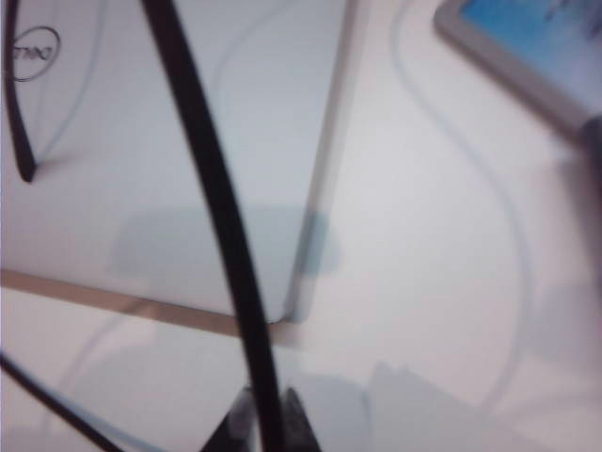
- Compute the distance between the fingertips and the phone. Answer in a sentence.
- Distance is 15.5 cm.
